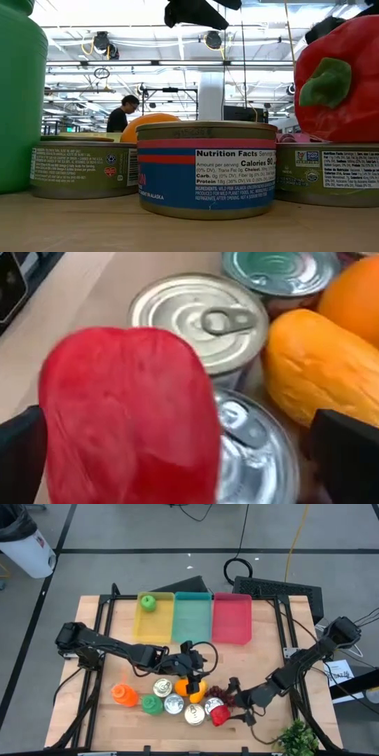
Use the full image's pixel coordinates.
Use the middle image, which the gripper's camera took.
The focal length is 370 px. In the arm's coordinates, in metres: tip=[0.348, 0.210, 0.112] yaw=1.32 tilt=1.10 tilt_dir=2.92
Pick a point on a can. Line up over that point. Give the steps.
Can: at (254, 478)
Going straight down, the gripper lands at: (177, 440)
Offset right in the picture: about 0.038 m
Offset up in the picture: about 0.016 m (measured parallel to the ground, though from here the point appears below the landing spot)
Picture right, in the arm's axes = (cos(yaw), sin(yaw)) = (cos(1.32), sin(1.32)) = (0.248, 0.969)
Picture up, in the arm's axes = (-sin(yaw), cos(yaw)) = (-0.969, 0.248)
Move = offset right * picture right + offset up * picture up = 0.038 * (0.248, 0.969) + 0.016 * (-0.969, 0.248) = (-0.006, 0.041) m
New position = tip + move = (0.348, 0.210) + (-0.006, 0.041) = (0.342, 0.251) m
Distance to move = sqrt((-0.006)^2 + 0.041^2) = 0.041 m
Lined up before moving (within 0.02 m)? 0.041 >= 0.02, so no
